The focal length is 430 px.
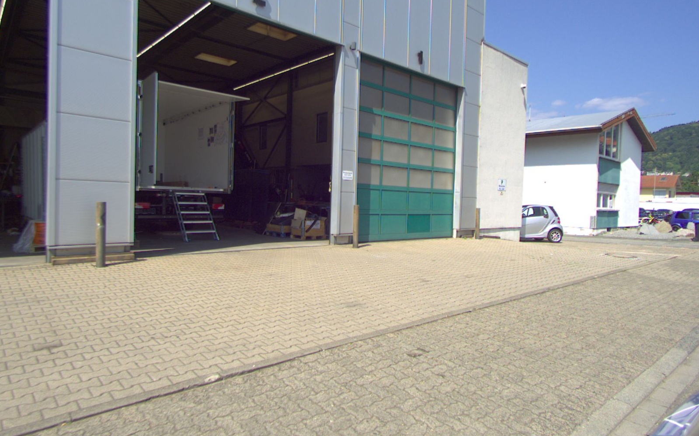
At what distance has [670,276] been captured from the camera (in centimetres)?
994

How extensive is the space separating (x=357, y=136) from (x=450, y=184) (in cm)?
465

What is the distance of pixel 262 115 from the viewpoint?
24.8 meters

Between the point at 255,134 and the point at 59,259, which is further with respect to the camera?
the point at 255,134

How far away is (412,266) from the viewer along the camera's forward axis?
8.59 meters

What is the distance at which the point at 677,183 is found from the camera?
78.5 metres

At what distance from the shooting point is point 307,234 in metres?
11.8

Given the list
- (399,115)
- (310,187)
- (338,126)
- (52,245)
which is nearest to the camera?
(52,245)

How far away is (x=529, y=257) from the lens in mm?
11002

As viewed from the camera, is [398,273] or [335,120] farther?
[335,120]

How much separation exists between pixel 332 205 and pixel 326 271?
11.0 ft

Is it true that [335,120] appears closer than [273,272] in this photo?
No

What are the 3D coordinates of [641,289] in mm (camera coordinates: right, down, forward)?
(5133, 1201, 7912)

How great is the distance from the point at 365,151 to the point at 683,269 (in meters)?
8.14

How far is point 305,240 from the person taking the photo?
37.9 feet

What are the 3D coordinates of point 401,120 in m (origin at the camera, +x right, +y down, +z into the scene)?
(1.48, -2.69, 12.39)

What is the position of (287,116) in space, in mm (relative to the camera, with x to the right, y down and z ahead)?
(-3275, -5161, 22648)

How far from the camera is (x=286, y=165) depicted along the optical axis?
2266 cm

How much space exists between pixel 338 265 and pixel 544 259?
216 inches

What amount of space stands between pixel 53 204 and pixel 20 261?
3.62ft

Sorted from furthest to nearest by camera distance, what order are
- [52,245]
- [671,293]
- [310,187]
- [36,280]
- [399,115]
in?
[310,187] → [399,115] → [671,293] → [52,245] → [36,280]

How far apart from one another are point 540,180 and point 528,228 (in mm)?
7627

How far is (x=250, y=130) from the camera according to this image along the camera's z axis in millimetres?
25785
